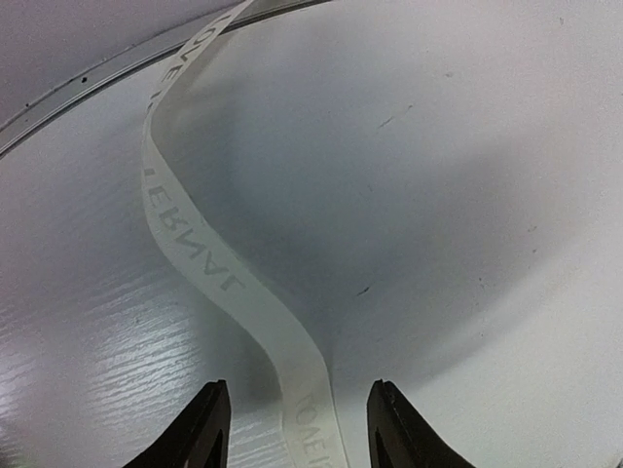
Range to the spot at [509, 278] in centimetres? Round it. 13
From where the camera sits, does the spot at [511, 109] lie nearer than the spot at [144, 91]? Nope.
What's the depth to the spot at [305, 139] in centimetres? Round it. 12
Figure out whether the spot at [114, 430] or the spot at [553, 24] is nearer the camera. spot at [114, 430]
